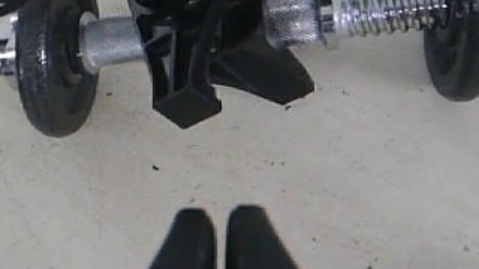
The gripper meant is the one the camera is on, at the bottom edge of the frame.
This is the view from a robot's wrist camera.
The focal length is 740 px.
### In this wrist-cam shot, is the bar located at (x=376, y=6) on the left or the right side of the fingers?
The bar located at (x=376, y=6)? right.

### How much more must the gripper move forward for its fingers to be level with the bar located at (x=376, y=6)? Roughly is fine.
It's 200mm.

